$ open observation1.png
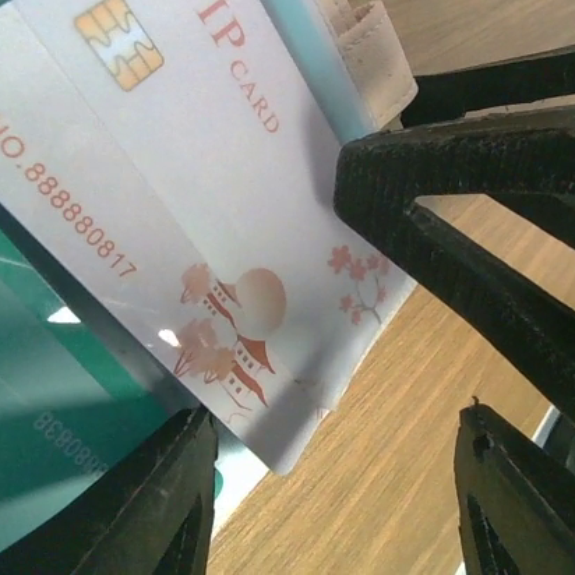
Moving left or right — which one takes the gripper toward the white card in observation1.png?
Left
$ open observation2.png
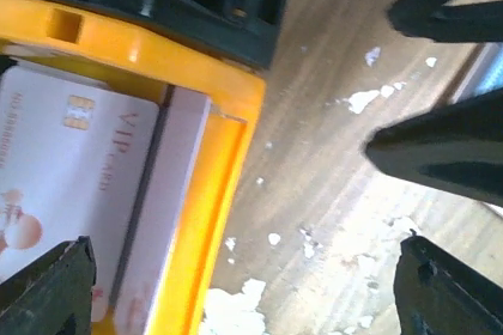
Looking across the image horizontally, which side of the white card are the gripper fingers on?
Right
